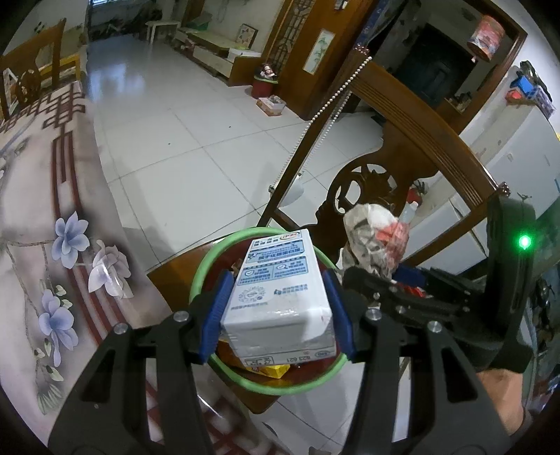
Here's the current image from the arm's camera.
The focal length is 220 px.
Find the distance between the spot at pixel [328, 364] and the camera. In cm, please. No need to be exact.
25 cm
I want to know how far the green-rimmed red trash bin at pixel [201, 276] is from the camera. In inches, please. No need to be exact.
10 in
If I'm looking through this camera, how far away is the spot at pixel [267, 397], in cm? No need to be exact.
37 cm
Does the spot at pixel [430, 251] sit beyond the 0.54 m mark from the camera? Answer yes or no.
no
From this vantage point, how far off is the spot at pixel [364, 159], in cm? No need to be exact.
41 cm
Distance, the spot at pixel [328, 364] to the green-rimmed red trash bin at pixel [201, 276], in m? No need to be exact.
0.21 m
